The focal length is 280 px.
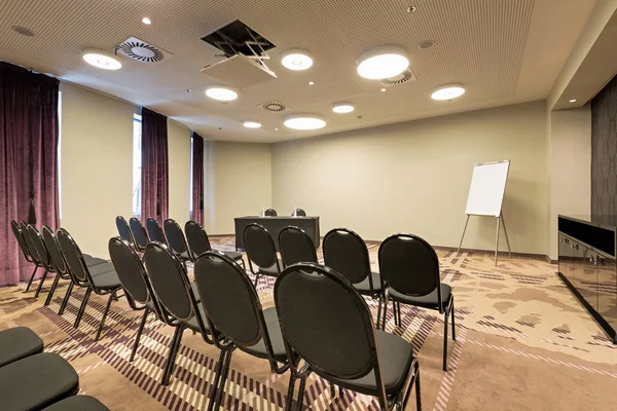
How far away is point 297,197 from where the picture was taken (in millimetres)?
9125

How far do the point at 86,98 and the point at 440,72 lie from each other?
603 centimetres

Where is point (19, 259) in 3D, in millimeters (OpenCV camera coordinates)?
(-4287, 800, 4117)

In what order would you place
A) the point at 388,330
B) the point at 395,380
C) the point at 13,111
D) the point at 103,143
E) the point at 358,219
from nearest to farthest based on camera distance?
the point at 395,380 → the point at 388,330 → the point at 13,111 → the point at 103,143 → the point at 358,219

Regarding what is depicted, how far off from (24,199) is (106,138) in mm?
1714

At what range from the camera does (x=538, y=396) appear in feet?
5.73

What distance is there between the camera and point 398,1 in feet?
8.70

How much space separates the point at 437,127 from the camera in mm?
6703

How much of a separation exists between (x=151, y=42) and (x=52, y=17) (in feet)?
2.92

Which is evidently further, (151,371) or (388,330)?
(388,330)

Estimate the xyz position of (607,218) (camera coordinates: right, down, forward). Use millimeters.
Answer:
(3404, 146, 3168)

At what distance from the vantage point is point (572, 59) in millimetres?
3660

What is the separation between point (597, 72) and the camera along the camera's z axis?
354 centimetres

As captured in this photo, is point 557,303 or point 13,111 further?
point 13,111

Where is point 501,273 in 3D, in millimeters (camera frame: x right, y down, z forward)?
(3205, 1137, 4621)

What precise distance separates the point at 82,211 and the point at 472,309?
6.25 metres

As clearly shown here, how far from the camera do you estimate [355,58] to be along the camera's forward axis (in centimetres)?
371

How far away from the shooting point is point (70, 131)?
4.76m

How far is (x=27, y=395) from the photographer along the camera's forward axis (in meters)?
1.06

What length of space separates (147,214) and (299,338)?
6.07m

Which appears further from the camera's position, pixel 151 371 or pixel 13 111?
pixel 13 111

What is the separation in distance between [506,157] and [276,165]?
6.45 m

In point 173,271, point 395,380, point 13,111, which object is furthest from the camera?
point 13,111
